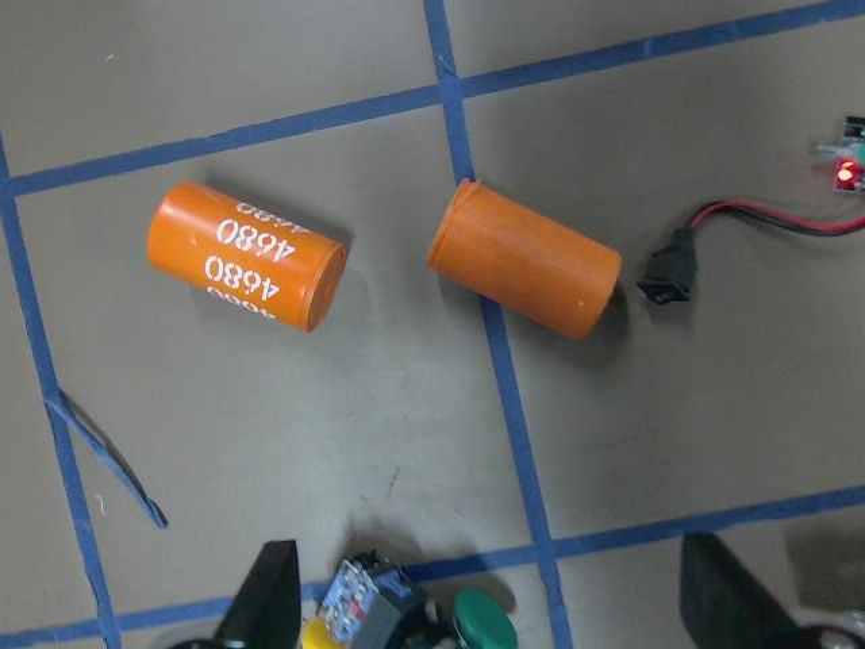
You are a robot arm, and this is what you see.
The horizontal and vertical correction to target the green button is 1cm to the right and 11cm down.
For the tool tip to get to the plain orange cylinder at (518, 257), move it 2cm to the right, 8cm up and 12cm forward.
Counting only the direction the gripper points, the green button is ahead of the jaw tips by 14cm.
